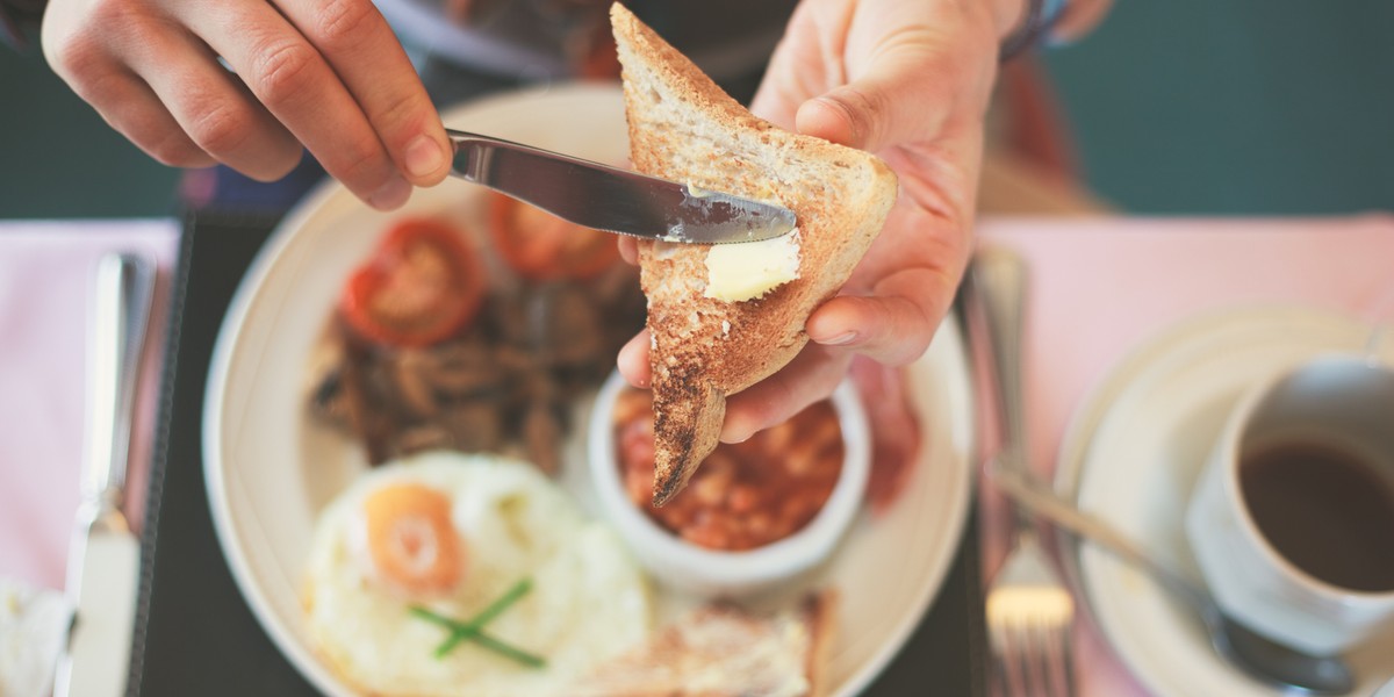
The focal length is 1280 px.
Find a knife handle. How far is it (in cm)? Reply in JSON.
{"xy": [116, 371], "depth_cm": 47.4}
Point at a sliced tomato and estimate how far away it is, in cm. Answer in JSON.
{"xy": [414, 286], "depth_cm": 49.1}
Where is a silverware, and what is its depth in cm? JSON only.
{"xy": [613, 194], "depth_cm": 35.0}
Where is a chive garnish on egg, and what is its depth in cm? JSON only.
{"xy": [479, 625], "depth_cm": 45.7}
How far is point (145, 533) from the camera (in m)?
0.451
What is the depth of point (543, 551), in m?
0.481
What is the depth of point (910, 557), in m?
0.461
